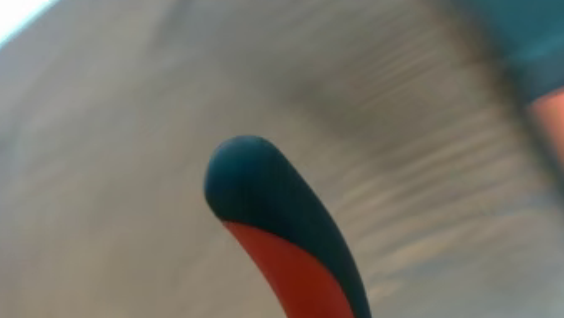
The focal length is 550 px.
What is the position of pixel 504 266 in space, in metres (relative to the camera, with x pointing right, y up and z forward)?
(0.131, -0.064, 0.305)

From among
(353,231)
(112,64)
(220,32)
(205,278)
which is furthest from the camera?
(112,64)

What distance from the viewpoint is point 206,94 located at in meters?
0.411

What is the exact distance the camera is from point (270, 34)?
0.399 metres

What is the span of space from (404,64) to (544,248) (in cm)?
14.6

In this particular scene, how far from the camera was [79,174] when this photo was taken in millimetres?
444

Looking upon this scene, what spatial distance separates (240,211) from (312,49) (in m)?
0.318

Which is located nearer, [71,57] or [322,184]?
[322,184]

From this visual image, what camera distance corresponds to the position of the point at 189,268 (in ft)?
1.273

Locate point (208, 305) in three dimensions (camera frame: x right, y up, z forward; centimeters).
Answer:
(-5.0, -10.1, 37.7)

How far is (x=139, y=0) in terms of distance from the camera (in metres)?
0.453

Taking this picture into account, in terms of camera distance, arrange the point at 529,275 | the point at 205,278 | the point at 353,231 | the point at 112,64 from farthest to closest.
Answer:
the point at 112,64, the point at 205,278, the point at 353,231, the point at 529,275

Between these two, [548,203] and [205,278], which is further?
[205,278]

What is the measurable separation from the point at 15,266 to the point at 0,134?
113mm

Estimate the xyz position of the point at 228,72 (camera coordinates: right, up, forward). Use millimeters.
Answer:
(-37, 62, 407)

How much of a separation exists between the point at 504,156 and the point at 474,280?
7.7 centimetres

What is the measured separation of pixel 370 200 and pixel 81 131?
0.243 meters

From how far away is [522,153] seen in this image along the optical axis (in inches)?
12.33

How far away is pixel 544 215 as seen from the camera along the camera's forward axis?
0.301 m

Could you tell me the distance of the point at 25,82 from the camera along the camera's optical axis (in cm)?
48.5

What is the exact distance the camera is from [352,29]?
0.375 metres

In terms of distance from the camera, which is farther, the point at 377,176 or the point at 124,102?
the point at 124,102

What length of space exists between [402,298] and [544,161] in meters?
0.119
